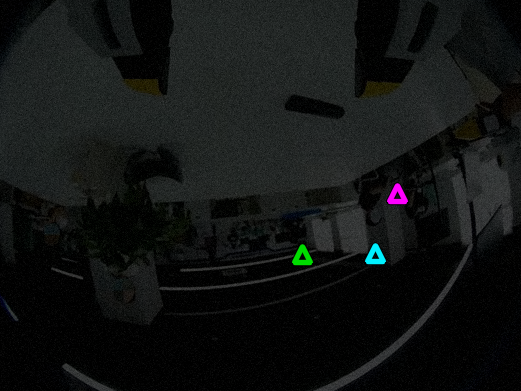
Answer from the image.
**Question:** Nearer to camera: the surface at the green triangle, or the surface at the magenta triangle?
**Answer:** The surface at the magenta triangle.

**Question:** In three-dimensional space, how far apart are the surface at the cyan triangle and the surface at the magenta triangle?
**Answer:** 4.6 ft.

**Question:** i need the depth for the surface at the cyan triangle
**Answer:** 11.0 ft.

